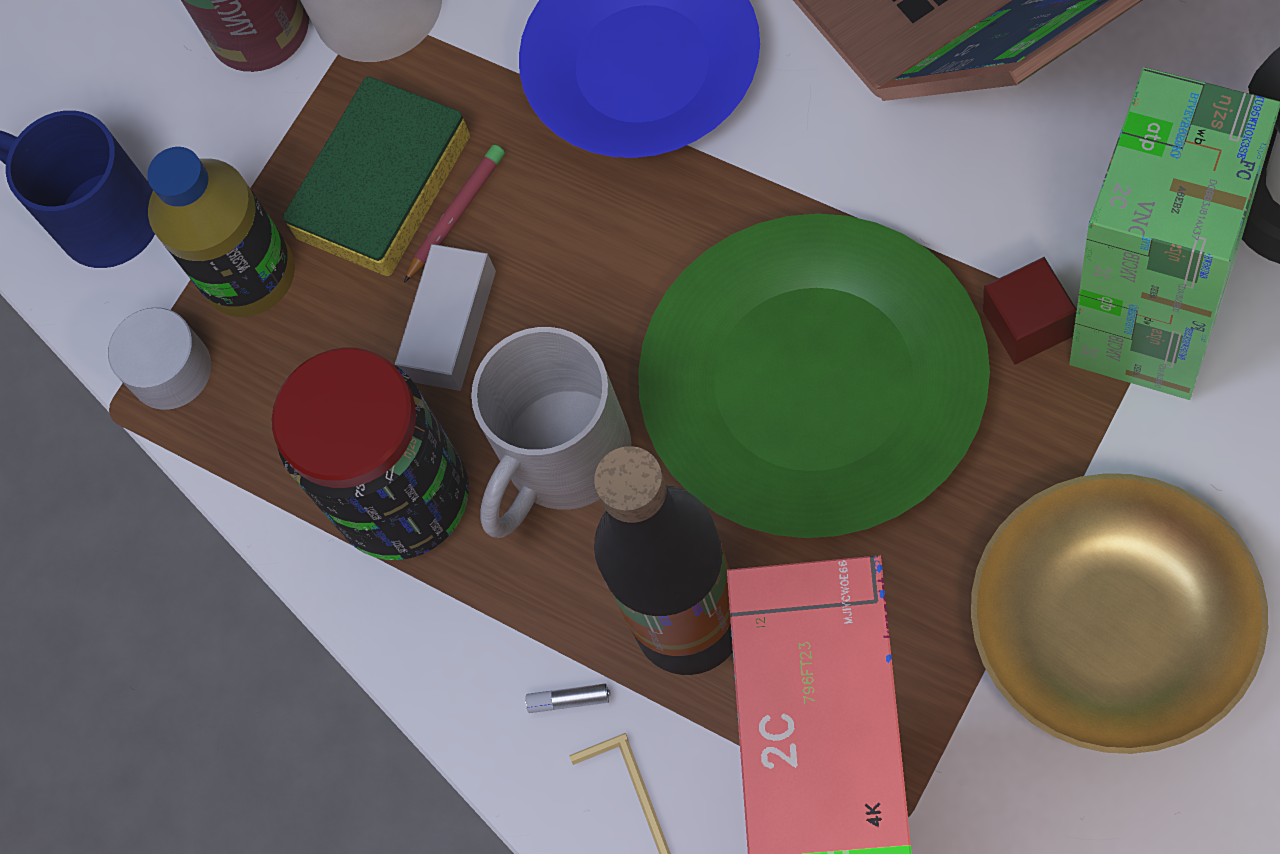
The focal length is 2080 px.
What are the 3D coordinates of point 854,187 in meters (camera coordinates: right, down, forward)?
(0.125, -0.139, 1.213)

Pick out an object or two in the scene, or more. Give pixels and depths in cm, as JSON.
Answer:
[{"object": "sponge", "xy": [377, 175], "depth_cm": 122.7}, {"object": "bowl", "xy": [1119, 613], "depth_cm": 109.7}]

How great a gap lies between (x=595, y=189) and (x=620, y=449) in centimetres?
34.7

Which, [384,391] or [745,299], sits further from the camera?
[745,299]

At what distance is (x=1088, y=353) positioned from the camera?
1130 mm

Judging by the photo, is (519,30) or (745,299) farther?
(519,30)

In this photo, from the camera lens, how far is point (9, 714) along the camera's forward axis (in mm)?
2120

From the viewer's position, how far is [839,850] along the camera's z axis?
77.3cm

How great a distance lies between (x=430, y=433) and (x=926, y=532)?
10.79 inches

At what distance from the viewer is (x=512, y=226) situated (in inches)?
48.59

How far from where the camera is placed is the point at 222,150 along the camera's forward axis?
128.2cm

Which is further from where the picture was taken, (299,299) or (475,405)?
(299,299)

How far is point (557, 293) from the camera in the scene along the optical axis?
1214mm

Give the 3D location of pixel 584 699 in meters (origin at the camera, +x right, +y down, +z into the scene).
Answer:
(-0.030, 0.146, 1.115)

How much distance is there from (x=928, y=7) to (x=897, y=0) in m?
0.019

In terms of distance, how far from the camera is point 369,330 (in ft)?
4.010

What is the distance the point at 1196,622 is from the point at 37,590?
1416mm

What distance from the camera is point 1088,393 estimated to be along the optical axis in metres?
1.147
